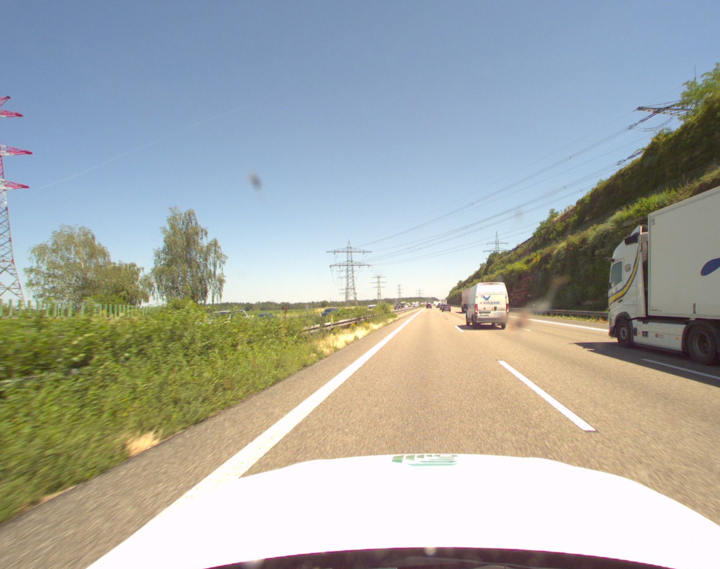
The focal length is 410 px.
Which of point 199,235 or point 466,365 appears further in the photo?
point 199,235

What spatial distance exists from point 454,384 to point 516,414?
6.92 ft

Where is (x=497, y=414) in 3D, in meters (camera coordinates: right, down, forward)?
(1.87, 1.73, 5.18)

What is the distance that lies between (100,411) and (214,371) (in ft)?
6.63

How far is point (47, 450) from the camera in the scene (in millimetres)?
4057

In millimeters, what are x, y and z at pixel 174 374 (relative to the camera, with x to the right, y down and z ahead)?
(-2535, 1269, 6142)

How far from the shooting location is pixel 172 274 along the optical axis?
5403 cm

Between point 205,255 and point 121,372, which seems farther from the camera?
point 205,255

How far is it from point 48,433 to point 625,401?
682cm

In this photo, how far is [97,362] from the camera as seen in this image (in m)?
6.08

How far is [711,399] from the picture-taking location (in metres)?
5.31

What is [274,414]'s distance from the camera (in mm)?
5800

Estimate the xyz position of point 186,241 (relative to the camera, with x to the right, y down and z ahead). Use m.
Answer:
(-21.18, -5.19, 55.24)

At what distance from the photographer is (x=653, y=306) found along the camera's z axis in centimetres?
1058

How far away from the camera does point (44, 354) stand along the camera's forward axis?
5.30 m

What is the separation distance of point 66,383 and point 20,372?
478mm

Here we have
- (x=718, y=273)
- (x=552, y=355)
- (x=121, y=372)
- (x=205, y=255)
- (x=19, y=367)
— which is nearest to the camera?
(x=19, y=367)

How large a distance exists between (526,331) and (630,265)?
27.5 ft

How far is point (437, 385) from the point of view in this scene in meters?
7.33

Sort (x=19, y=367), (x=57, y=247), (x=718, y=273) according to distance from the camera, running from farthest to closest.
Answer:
(x=57, y=247), (x=718, y=273), (x=19, y=367)

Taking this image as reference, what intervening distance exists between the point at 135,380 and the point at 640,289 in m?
12.7

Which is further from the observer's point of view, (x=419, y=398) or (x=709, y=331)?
(x=709, y=331)

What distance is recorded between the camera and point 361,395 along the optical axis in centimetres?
680
